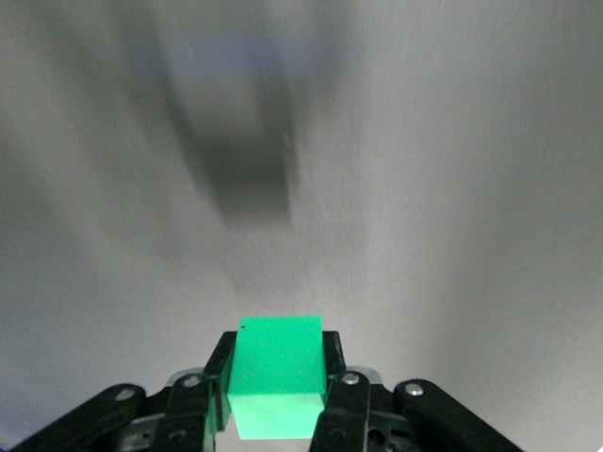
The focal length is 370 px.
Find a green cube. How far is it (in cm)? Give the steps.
Location: (277, 390)
Opposite edges: (229, 379), (325, 377)
Apparent size = sqrt((325 - 229)^2 + (379 - 377)^2) = 96 px
Physical size ≈ 3.4 cm
Depth = focal length * physical size / apparent size = 370 * 3.4 / 96 = 13.1 cm
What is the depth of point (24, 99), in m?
0.16
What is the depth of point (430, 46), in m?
0.15
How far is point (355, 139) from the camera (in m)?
0.17
